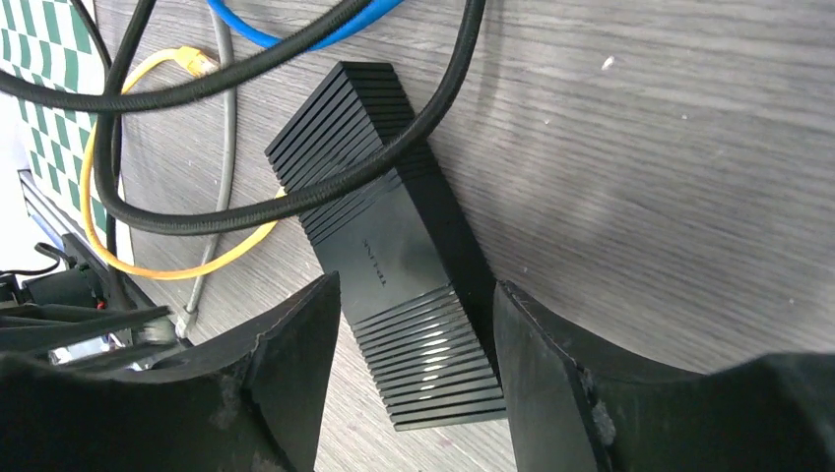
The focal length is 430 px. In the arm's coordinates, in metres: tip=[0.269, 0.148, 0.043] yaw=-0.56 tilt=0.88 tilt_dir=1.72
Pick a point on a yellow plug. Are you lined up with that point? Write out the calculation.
Yellow plug: at (189, 56)
Spot straight below the gripper: (423, 279)
Error right in the image ≈ -0.184 m
Error up in the image ≈ 0.094 m
Image right, in the arm's axes = (cos(yaw), sin(yaw)) = (cos(-0.56), sin(-0.56)) = (0.847, -0.531)
Image up, in the arm's axes = (-sin(yaw), cos(yaw)) = (0.531, 0.847)
Move = error right × image right + error up × image up = -0.184 × (0.847, -0.531) + 0.094 × (0.531, 0.847) = (-0.106, 0.177) m
Target = tip + move = (0.269, 0.148) + (-0.106, 0.177) = (0.163, 0.325) m
Length of the move = √((-0.106)² + 0.177²) = 0.206 m
Lined up (within 0.02 m)? 0.206 ≥ 0.02, so no
